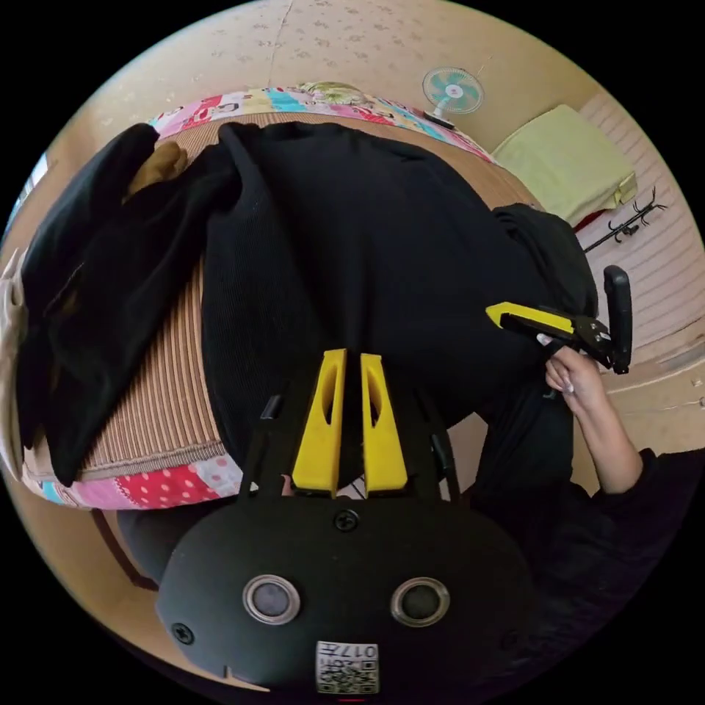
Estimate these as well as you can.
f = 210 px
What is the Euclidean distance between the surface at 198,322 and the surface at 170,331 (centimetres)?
4 cm.
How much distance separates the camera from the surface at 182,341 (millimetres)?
154 mm.
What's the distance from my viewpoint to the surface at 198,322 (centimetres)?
16 cm.
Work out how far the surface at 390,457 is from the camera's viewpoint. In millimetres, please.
69 mm.
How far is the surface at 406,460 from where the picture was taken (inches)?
3 in.
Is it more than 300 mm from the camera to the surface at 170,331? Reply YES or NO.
NO.
